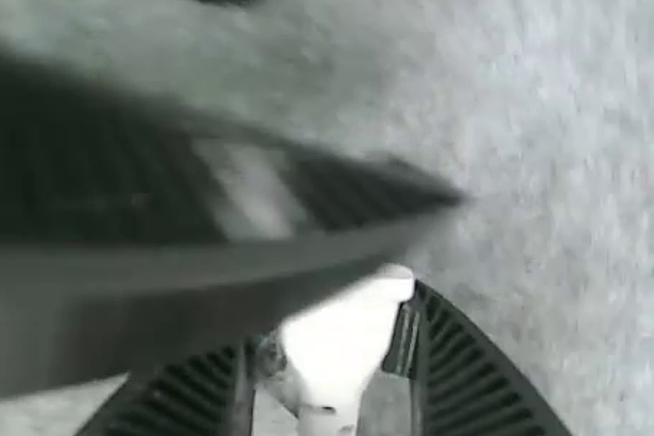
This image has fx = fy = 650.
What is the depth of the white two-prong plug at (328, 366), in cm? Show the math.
True size: about 1.7 cm
Edges: (283, 350), (369, 381)
Size in pixels = sqrt((369 - 283)^2 + (381 - 350)^2) = 91 px
Depth = focal length * true size / size in pixels = 650 * 1.7 / 91 = 12.1 cm
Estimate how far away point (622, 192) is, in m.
0.216
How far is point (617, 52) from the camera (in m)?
0.211
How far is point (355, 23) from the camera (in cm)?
19.0
